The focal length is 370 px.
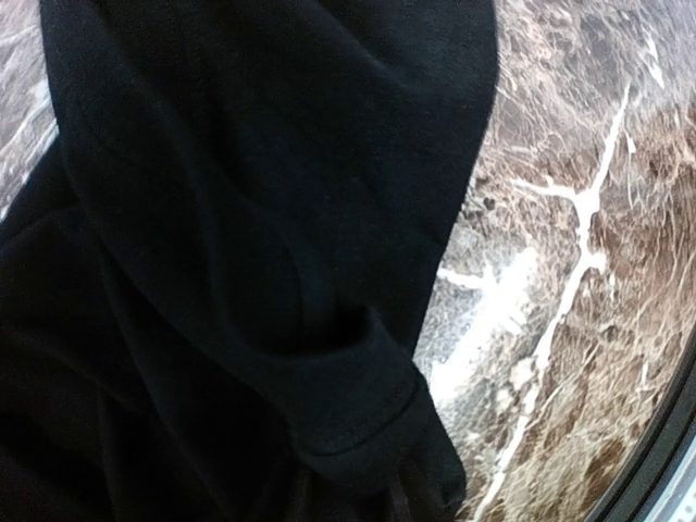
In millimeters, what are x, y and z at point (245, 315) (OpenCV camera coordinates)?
(-26, 15, 101)

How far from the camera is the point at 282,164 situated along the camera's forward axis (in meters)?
0.113

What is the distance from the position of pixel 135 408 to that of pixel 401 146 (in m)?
0.134

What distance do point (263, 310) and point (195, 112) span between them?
0.065 meters

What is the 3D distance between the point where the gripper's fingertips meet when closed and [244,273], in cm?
6.0

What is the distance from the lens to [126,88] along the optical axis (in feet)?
0.305

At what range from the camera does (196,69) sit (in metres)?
0.103

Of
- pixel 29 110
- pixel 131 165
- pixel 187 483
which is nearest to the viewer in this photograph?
pixel 131 165

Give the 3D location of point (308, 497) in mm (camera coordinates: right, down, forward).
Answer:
(-6, 48, 66)

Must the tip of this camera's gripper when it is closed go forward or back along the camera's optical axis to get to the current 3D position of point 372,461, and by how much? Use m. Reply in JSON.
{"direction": "back", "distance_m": 0.018}

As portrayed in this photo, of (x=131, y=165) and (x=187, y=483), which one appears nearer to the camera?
(x=131, y=165)

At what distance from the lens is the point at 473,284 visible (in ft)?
0.463

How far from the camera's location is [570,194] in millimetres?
148

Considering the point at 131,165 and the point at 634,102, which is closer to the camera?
the point at 131,165

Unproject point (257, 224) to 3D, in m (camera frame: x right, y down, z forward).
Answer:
(-0.024, -0.011, 0.109)

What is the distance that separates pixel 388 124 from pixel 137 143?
80 millimetres

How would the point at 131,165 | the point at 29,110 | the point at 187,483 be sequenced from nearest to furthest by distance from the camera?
the point at 131,165 → the point at 187,483 → the point at 29,110

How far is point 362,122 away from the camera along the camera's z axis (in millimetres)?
115

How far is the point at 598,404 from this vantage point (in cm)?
14.0

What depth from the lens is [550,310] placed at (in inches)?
5.59

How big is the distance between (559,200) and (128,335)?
0.181 m

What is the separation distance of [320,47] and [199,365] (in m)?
0.111

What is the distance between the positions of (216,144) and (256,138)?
12 millimetres

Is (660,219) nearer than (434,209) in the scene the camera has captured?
No

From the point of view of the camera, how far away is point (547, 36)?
157 millimetres

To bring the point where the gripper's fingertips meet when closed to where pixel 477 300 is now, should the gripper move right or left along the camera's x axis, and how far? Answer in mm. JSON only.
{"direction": "right", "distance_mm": 53}

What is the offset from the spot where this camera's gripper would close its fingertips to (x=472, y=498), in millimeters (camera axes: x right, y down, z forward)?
(56, 49, 40)
